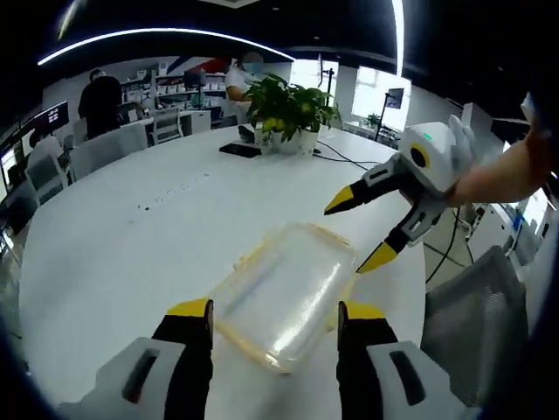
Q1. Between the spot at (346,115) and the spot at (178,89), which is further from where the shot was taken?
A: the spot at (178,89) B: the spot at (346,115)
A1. B: the spot at (346,115)

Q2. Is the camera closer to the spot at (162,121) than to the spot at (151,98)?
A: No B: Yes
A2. B: Yes

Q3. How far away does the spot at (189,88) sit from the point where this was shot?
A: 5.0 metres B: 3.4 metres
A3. B: 3.4 metres

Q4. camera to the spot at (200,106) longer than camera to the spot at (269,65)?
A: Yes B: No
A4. B: No

